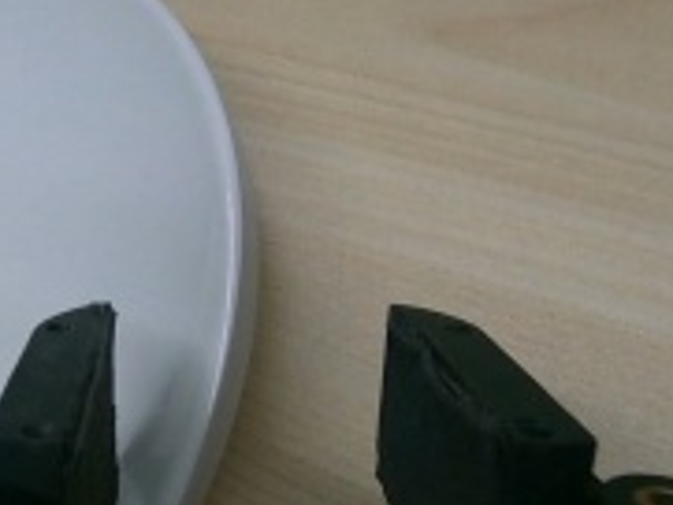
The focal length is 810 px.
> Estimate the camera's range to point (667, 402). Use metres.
I'd say 0.130 metres.
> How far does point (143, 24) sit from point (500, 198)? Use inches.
Looks like 2.8 inches.
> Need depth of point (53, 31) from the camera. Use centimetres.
About 16.2 centimetres.
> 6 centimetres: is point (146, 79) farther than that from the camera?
yes
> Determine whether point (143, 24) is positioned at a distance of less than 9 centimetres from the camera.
no
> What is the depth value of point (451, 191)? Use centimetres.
The depth is 15.4 centimetres.
